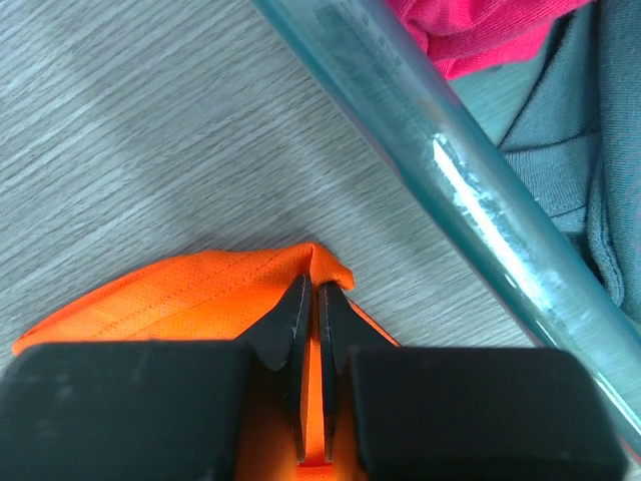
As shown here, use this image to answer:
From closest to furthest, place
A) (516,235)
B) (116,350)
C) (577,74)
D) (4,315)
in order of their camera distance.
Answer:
(116,350) < (516,235) < (577,74) < (4,315)

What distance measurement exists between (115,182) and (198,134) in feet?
0.121

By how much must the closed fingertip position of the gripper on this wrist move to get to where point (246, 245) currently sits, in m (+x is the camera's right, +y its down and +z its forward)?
(-0.026, -0.016, 0.001)

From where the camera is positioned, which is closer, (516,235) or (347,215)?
(516,235)

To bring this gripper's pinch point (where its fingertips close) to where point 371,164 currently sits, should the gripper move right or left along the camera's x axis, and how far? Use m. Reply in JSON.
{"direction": "right", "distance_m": 0.021}

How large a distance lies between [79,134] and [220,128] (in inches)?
2.04

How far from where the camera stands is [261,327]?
3.70 inches

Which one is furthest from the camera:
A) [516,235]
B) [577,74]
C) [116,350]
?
[577,74]

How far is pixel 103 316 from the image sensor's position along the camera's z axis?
151 mm

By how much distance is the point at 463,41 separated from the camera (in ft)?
0.349

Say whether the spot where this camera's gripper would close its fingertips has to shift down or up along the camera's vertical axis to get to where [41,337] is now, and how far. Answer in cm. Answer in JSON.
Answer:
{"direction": "down", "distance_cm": 2.1}

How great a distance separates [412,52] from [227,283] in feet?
0.329

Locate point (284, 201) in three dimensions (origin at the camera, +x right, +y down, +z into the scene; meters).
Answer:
(-0.014, -0.014, 0.146)

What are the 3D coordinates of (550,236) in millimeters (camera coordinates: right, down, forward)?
(57, -1, 97)

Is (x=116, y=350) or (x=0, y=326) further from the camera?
(x=0, y=326)

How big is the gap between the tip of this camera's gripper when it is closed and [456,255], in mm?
56

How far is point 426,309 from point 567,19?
0.111 meters

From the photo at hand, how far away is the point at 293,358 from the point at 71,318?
11.6cm

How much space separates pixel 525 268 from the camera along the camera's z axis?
0.320ft

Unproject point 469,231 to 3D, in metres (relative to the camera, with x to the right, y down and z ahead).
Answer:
(0.036, -0.002, 0.096)

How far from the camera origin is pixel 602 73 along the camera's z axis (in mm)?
124

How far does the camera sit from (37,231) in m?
0.150

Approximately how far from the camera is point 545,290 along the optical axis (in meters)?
0.099

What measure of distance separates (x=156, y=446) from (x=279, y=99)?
126mm

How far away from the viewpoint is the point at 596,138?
0.132 metres

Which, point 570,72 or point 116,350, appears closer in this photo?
point 116,350

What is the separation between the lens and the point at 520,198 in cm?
9.4
